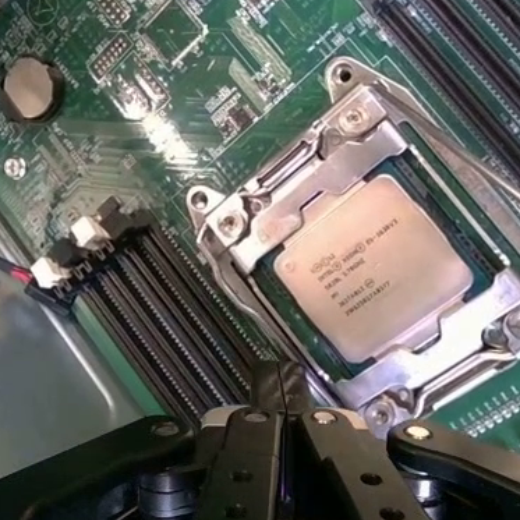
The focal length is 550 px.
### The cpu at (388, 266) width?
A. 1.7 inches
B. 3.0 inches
A.

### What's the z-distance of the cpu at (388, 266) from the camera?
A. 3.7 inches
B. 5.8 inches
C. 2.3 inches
B.

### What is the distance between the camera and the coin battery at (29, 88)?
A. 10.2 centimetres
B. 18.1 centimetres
B.

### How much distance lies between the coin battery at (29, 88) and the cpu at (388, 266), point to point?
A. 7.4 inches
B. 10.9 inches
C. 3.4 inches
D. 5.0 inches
D.

